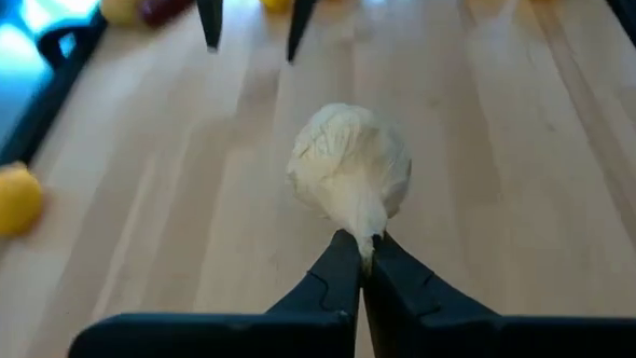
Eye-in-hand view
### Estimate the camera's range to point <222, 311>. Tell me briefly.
About 30.2 cm.

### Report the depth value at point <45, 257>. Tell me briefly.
Somewhere near 35.3 cm.

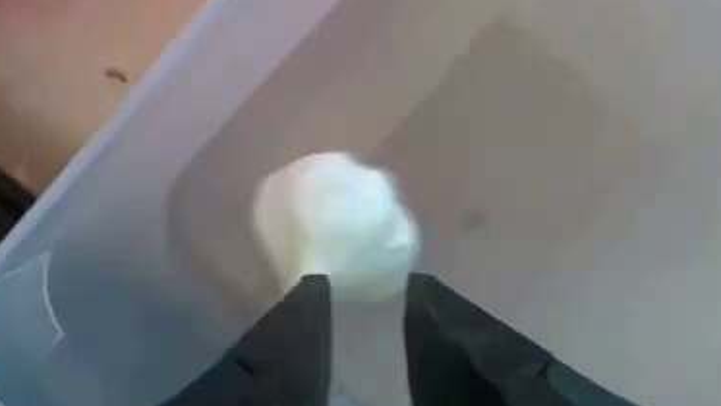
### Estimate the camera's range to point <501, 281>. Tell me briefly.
About 17.0 cm.

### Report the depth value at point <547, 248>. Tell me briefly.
Somewhere near 16.6 cm.

